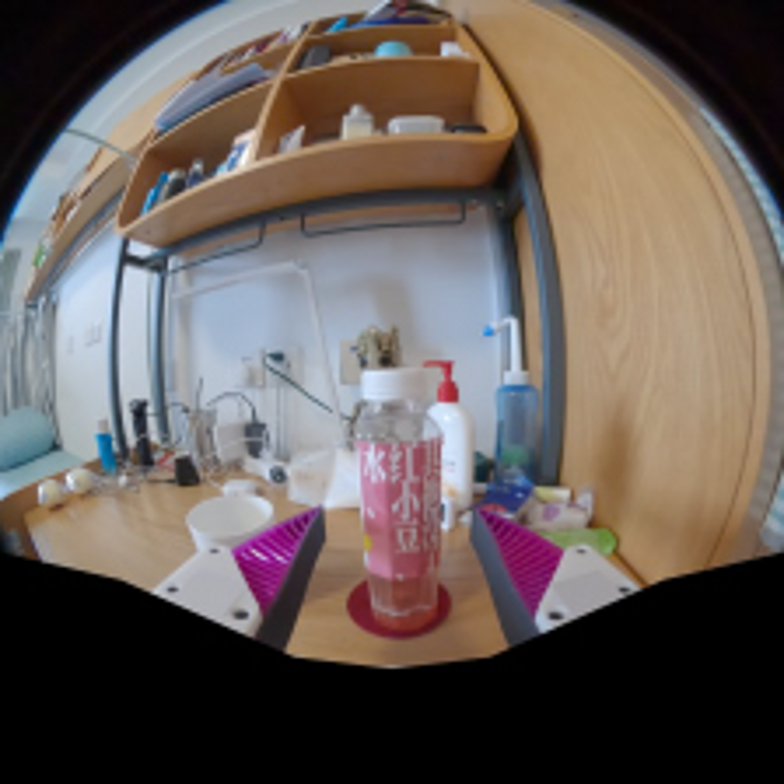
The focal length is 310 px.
Is the pink label slimmer than 3.4 cm? (yes/no) Answer: no
Relative to the pink label seen at 400,484, where is the round dark-red coaster seen at 362,610 along the camera's left/right, up/down and forward/back axes? Answer: left by 3.0 cm, then down by 13.0 cm, then forward by 4.1 cm
